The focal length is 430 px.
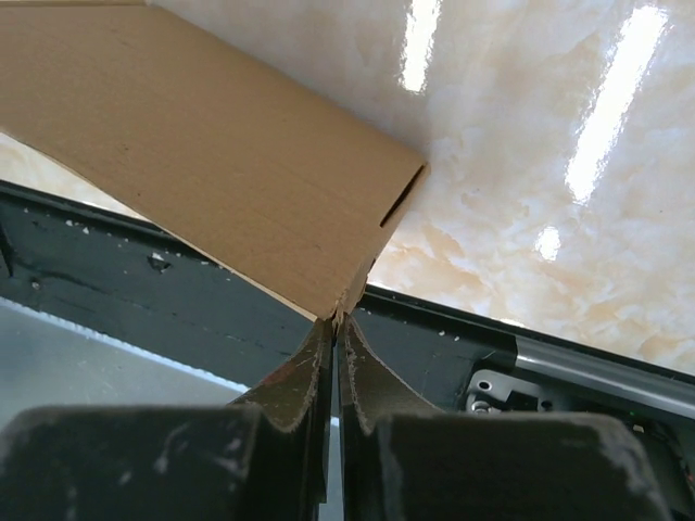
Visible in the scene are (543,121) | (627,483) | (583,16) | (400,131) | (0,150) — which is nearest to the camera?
(627,483)

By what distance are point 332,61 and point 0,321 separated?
18.04 inches

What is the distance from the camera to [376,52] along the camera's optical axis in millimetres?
210

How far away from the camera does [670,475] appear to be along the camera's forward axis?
0.747ft

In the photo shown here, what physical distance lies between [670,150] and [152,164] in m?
0.22

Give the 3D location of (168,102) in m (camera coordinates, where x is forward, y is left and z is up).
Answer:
(0.167, 0.071, 0.064)

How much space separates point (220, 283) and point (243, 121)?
170mm

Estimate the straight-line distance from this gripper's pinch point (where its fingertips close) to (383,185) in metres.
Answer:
0.07

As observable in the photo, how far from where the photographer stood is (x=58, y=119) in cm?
14.1

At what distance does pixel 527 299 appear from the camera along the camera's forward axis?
0.25 meters

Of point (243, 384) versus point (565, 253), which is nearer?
point (565, 253)

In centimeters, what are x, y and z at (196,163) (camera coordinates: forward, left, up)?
(15.0, 5.3, 3.6)

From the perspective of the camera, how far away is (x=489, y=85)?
0.20 m

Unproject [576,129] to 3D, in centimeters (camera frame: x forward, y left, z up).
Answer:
(20.0, -10.9, 6.4)

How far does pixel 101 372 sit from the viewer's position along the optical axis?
43.3 cm

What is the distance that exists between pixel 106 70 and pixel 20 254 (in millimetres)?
296

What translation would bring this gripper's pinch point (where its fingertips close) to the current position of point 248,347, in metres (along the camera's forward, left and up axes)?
(0.194, 0.076, -0.047)

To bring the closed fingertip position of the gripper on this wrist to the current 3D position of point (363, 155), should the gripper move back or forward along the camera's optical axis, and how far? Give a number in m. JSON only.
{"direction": "forward", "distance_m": 0.046}

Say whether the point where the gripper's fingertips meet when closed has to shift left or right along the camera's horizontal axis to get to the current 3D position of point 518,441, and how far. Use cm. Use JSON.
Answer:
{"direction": "right", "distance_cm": 1.7}

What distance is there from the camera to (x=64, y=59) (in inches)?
6.38

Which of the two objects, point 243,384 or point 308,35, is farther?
point 243,384

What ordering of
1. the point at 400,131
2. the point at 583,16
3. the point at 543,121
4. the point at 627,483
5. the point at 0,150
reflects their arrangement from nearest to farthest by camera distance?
the point at 627,483
the point at 583,16
the point at 543,121
the point at 400,131
the point at 0,150

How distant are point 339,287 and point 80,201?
28.9cm

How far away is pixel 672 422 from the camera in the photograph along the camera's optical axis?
0.836 ft

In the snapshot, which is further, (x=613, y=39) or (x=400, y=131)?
(x=400, y=131)

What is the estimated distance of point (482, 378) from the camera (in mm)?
284

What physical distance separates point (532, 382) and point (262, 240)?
0.717 ft
